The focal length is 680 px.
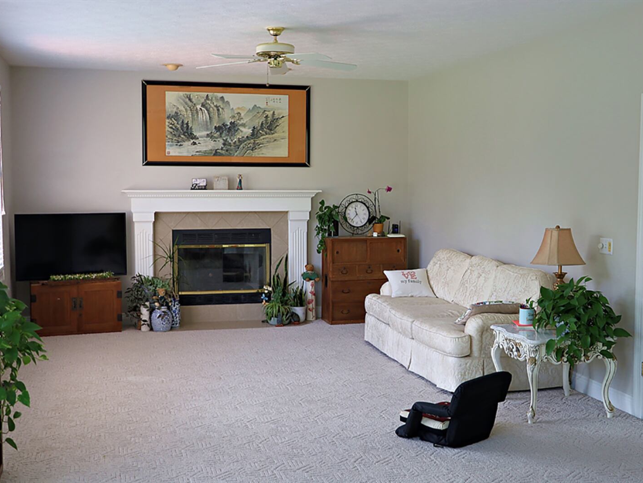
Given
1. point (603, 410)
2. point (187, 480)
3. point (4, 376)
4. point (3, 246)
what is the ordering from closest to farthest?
point (187, 480)
point (603, 410)
point (4, 376)
point (3, 246)

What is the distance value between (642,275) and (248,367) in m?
3.25

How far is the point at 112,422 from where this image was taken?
4.55 m

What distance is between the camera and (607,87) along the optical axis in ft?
16.0

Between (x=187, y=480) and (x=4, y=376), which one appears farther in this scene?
(x=4, y=376)

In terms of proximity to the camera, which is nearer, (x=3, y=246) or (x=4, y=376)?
(x=4, y=376)

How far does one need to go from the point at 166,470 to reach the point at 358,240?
14.5ft

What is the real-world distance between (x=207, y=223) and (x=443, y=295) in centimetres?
291

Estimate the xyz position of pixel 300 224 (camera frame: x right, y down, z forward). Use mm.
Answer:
(-250, -205, 8102)

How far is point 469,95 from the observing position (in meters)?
6.87

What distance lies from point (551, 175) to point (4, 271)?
517cm

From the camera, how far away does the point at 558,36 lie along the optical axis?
541 centimetres

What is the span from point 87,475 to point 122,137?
4729 millimetres

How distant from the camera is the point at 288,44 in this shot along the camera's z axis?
5.71m

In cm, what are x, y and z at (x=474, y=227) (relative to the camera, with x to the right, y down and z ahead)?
(155, -14, 681)

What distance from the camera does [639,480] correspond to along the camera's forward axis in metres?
3.59

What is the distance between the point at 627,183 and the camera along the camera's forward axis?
15.4ft

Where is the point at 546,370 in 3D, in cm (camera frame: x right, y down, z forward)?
(172, 99, 514)

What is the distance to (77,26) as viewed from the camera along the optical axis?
5403 mm

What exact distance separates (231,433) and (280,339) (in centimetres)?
272

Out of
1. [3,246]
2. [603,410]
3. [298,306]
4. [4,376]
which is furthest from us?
[298,306]

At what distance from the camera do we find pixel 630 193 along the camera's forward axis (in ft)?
15.3

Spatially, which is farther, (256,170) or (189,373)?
(256,170)
